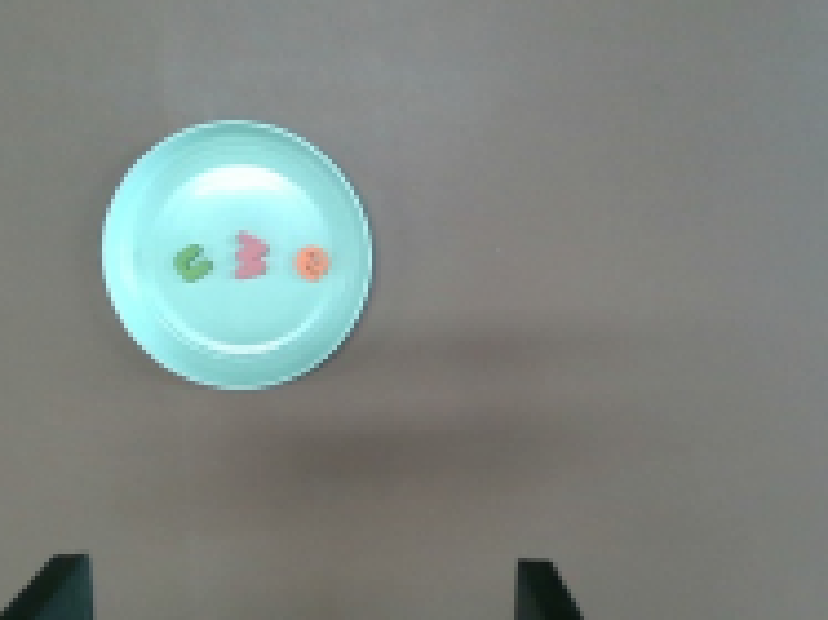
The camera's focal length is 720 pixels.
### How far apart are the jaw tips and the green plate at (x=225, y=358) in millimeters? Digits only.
402

